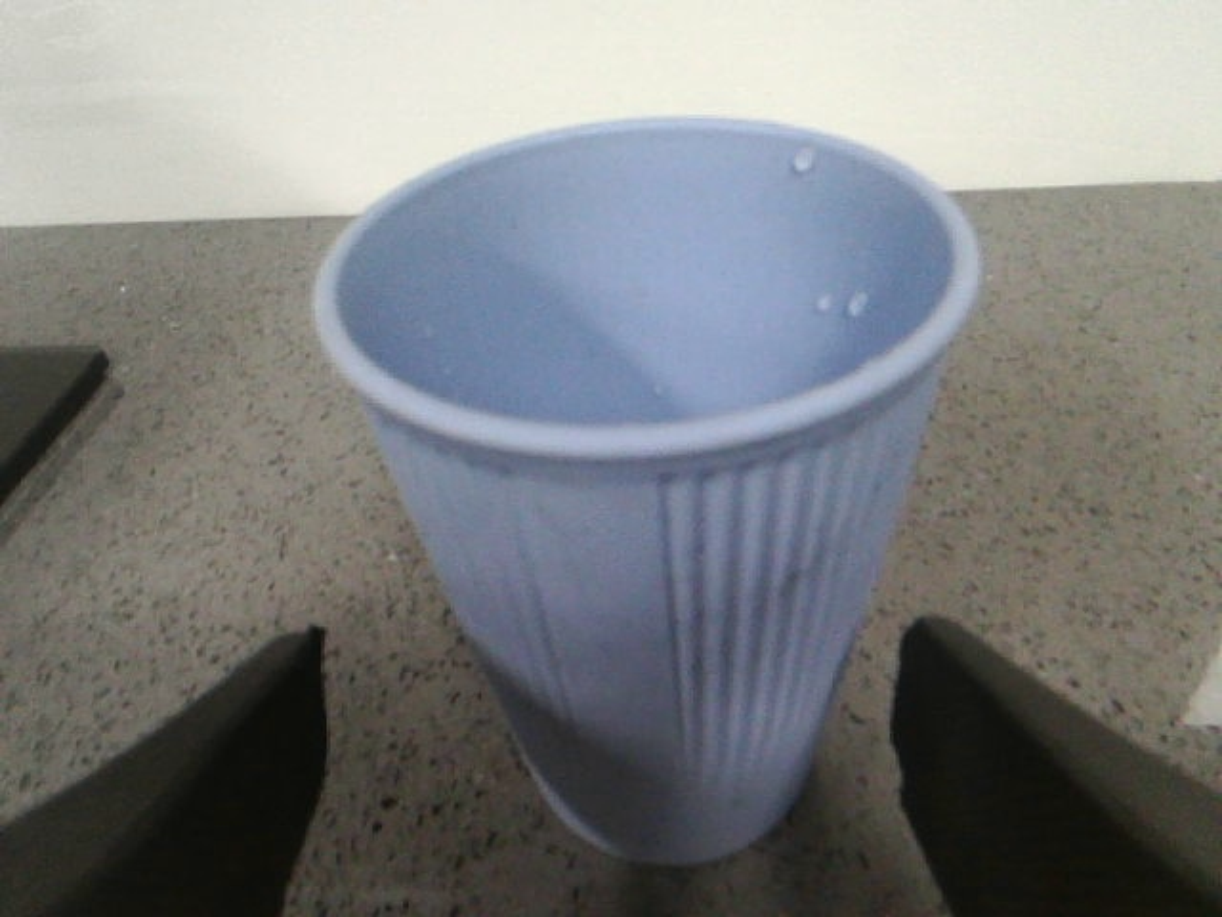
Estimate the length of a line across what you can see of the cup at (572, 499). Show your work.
Actual size ~ 9.8 cm
Edge pixels: (500, 705), (705, 121)
Size in the image = sqrt((705 - 500)**2 + (705 - 121)**2) = 619 px
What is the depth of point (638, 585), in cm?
11.0
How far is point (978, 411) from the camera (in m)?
0.276
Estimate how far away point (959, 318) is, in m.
0.110
